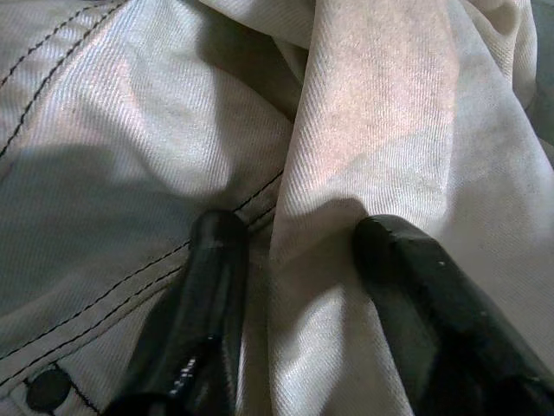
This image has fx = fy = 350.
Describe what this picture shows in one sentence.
Two black gripper fingers reach over a crumpled pale garment with dark stitching and a dark round button or rivet near the lower left.
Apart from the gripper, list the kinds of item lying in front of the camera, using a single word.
Clothing
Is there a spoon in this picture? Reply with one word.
No
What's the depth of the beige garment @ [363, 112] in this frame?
9.4 centimetres
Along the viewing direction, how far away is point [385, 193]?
10.4 centimetres
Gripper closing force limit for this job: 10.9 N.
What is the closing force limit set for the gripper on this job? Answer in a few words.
10.9 N
